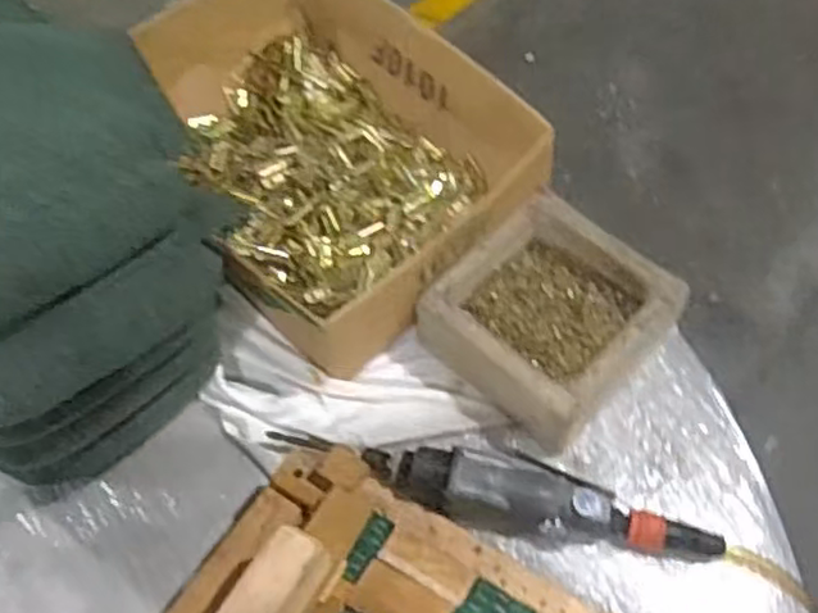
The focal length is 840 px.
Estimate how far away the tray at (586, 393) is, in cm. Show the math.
Edges: (619, 239), (484, 397)
Actual size ≈ 17.6 cm
Size in pixels = √((619 - 484)² + (397 - 239)²) = 208 px
Distance = focal length × actual size / size in pixels = 840 × 17.6 / 208 = 71.1 cm
